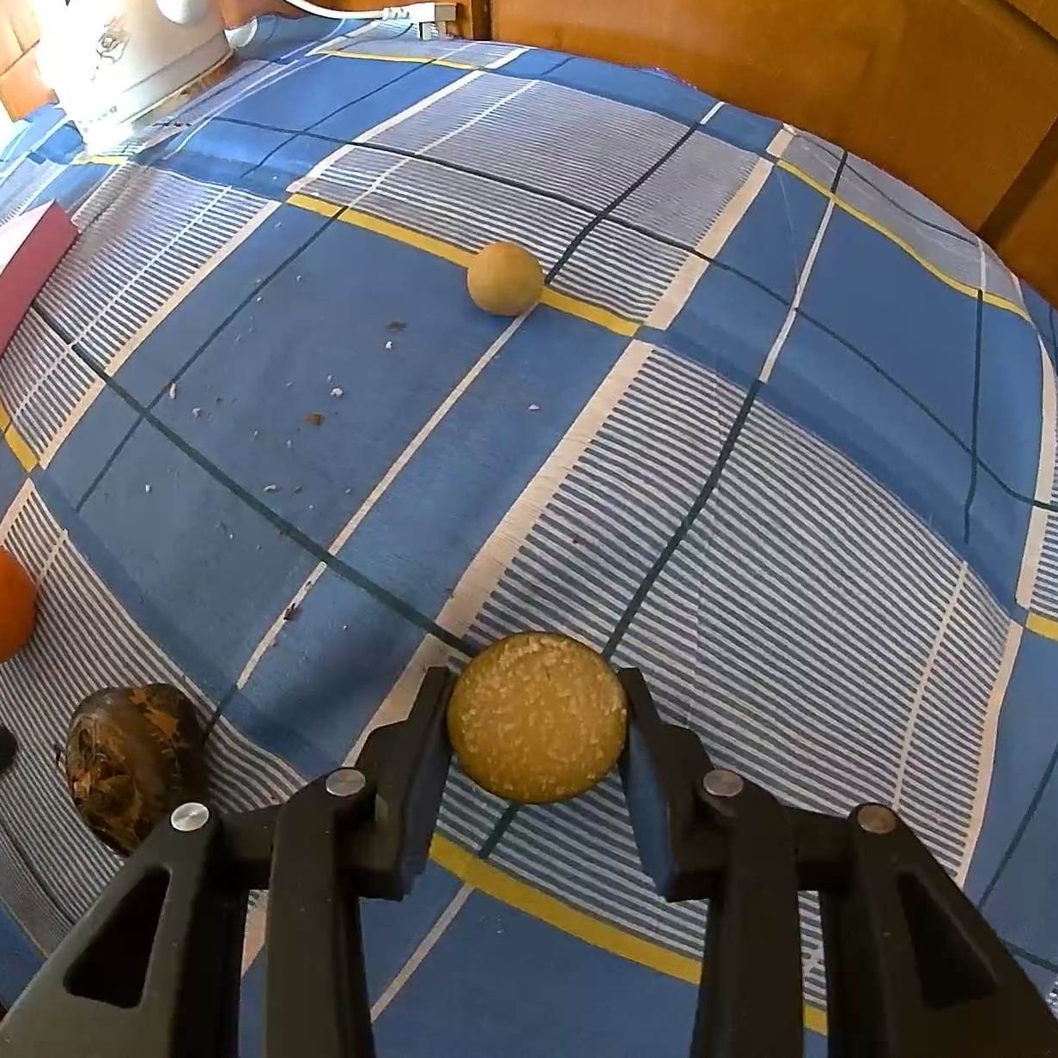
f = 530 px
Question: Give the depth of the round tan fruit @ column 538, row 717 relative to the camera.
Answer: around 98 mm

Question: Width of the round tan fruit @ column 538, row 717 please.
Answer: around 35 mm

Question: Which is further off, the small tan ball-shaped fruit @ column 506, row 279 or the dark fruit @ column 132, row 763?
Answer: the small tan ball-shaped fruit

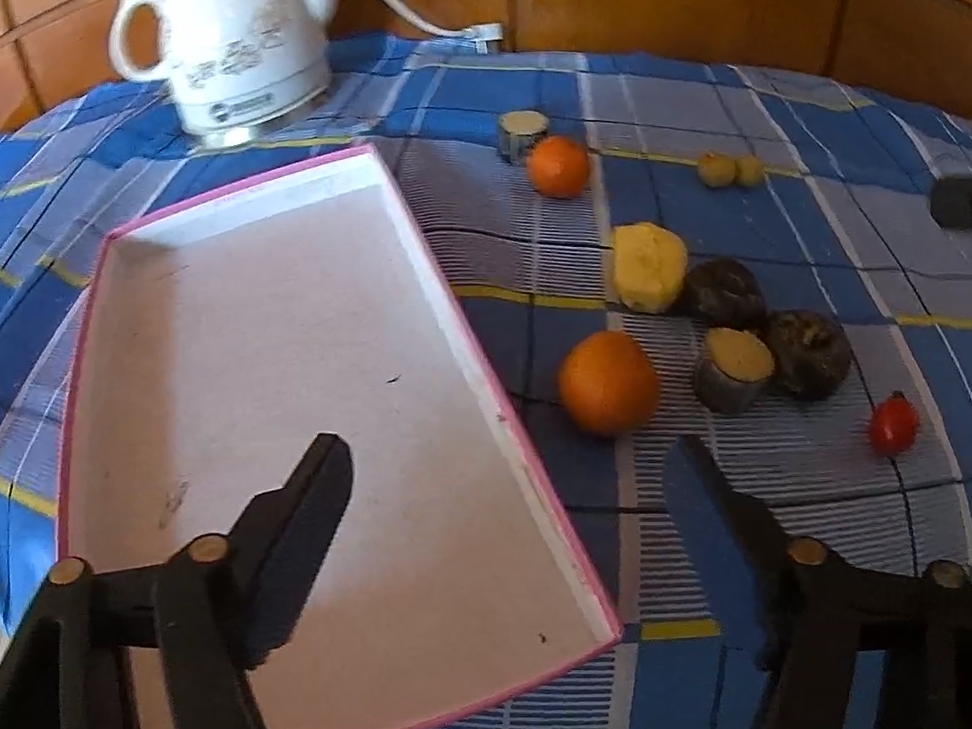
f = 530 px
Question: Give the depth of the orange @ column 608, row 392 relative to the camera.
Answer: around 186 mm

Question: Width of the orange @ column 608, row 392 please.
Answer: around 37 mm

